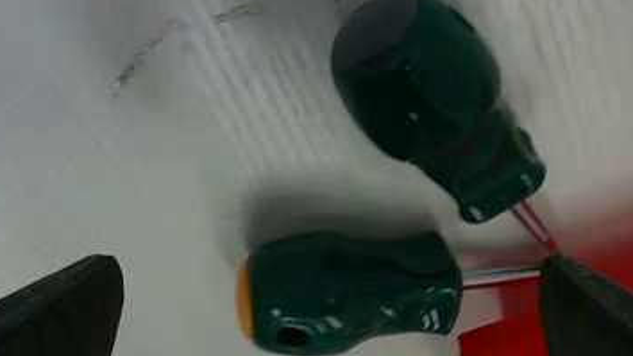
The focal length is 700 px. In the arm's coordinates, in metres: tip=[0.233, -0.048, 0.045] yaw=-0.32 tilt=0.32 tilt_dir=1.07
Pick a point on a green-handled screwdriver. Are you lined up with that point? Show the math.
Green-handled screwdriver: at (319, 292)
Spot straight below the gripper: (322, 162)
Error right in the picture ≈ -0.002 m
Error up in the picture ≈ -0.023 m
Picture right, in the arm's axes = (cos(yaw), sin(yaw)) = (cos(-0.32), sin(-0.32)) = (0.949, -0.315)
Picture up, in the arm's axes = (-sin(yaw), cos(yaw)) = (0.315, 0.949)
Move = error right · picture right + error up · picture up = -0.002 · (0.949, -0.315) + (-0.023) · (0.315, 0.949) = (-0.009, -0.021) m
Goal = tip + move = (0.233, -0.048) + (-0.009, -0.021) = (0.224, -0.069) m
Distance to move = √((-0.009)² + (-0.021)²) = 0.023 m
Lined up (within 0.02 m)? 0.023 ≥ 0.02, so no
